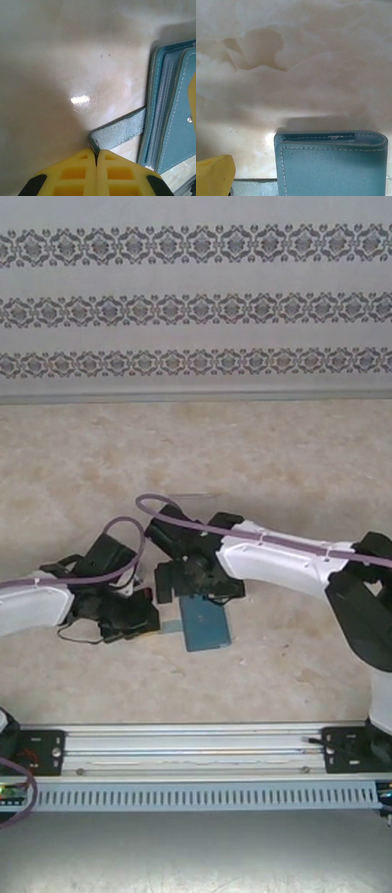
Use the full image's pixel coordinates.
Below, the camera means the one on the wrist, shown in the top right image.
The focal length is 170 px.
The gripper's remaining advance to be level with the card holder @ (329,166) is 7 mm.
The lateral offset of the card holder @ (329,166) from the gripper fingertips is 7 mm to the right.
